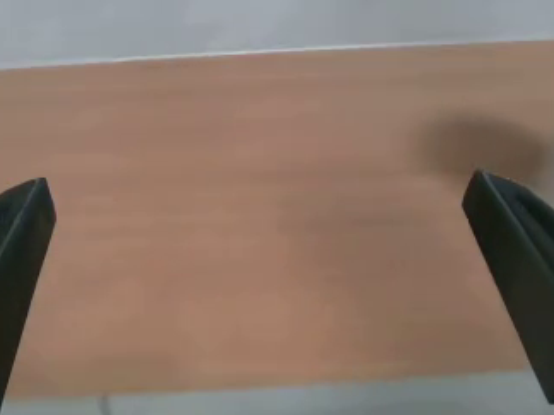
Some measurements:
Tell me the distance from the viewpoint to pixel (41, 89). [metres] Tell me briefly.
Seen from the camera, pixel (41, 89) lies at a depth of 0.773 metres.
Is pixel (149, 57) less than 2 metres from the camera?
yes
